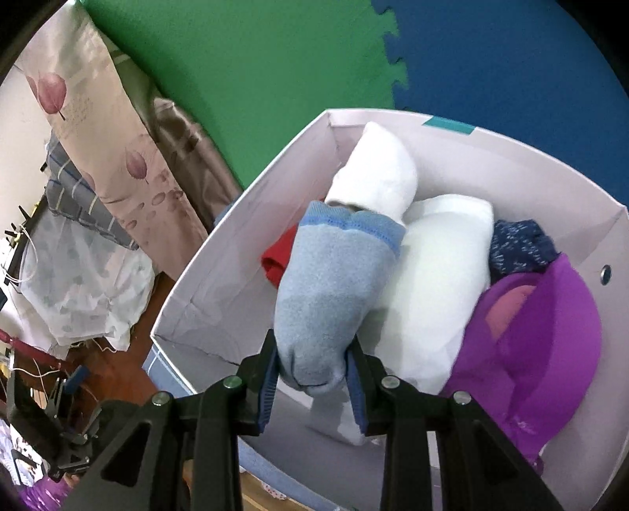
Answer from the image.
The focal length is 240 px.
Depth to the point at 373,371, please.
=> 0.087 m
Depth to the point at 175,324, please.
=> 0.132 m
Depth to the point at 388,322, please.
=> 0.130 m
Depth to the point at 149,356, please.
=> 0.252 m
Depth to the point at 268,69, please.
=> 0.311 m
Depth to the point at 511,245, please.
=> 0.129 m
